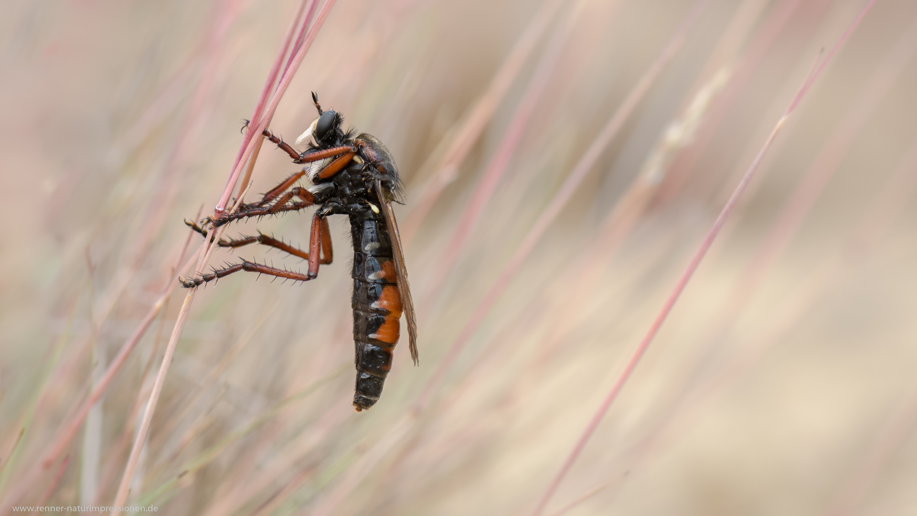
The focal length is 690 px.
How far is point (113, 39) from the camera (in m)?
0.061
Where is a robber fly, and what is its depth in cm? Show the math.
Position in the image: (371, 231)
Endpoints: (314, 93), (377, 398)
Size in pixels = √((377 − 314)² + (398 − 93)²) = 311 px
True size ≈ 2.1 cm
Depth = focal length × true size ÷ size in pixels = 690 × 2.1 ÷ 311 = 4.7 cm
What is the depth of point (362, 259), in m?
0.047
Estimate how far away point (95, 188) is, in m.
0.050
